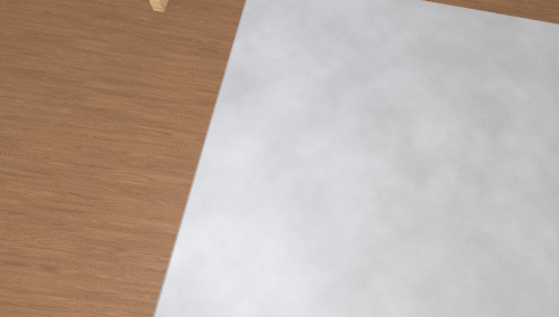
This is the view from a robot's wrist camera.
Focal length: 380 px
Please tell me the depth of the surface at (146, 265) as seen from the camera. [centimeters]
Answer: 105.2 centimeters.
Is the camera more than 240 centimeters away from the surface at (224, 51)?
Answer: No.
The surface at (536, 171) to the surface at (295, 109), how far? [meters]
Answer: 0.236 meters.
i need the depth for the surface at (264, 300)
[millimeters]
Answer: 283 millimeters.
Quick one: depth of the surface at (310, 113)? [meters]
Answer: 0.362 meters.
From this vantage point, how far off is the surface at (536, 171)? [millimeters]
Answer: 325 millimeters.
